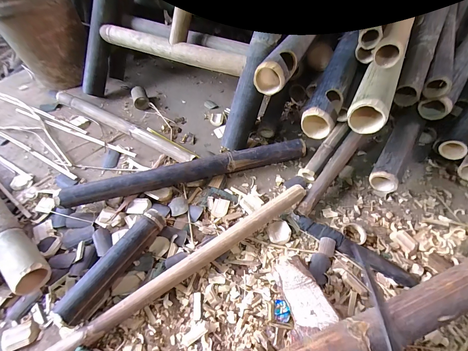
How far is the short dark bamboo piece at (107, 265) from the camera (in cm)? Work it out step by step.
Edges: (158, 211), (61, 322)
True size ≈ 32.1 cm
Size in pixels = √((158 - 61)² + (322 - 211)²) = 147 px
Focal length ≈ 250 px
Distance from the camera = focal length · true size / size in pixels = 250 · 32.1 / 147 = 54.6 cm
